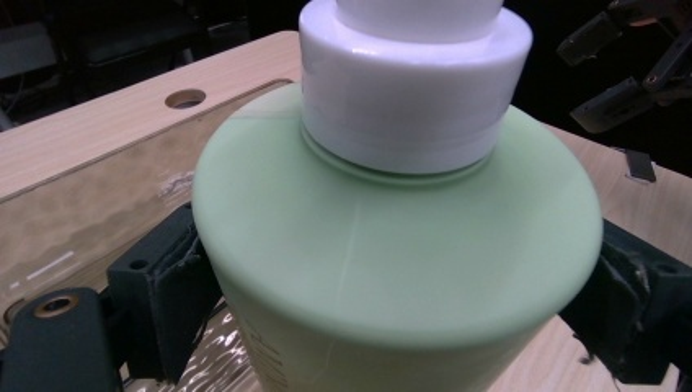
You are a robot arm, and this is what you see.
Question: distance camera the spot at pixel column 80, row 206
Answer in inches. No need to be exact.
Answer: 10 in.

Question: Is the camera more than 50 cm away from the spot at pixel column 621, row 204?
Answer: No.

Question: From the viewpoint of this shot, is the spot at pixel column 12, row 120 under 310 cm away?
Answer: Yes.

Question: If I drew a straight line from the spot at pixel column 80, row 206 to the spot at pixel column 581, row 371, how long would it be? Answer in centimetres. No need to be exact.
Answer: 35 cm.

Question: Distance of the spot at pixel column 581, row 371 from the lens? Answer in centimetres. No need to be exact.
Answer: 22 cm.

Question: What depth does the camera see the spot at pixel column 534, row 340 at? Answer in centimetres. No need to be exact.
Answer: 23 cm.

